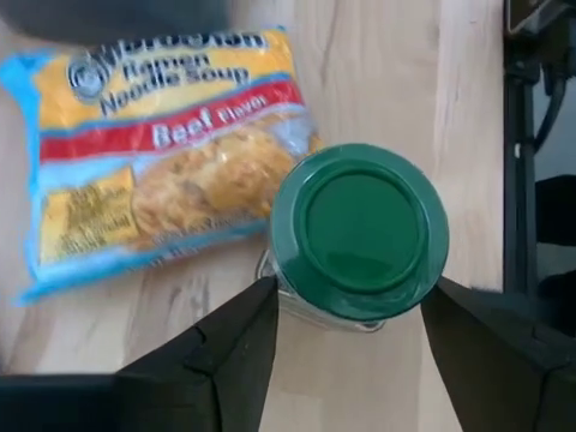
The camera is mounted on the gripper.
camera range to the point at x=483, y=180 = 21.9 cm
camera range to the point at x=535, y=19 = 21.5 cm
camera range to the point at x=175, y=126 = 16.4 cm
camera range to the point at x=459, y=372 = 8.2 cm
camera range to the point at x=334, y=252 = 8.4 cm
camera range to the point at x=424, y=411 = 18.3 cm
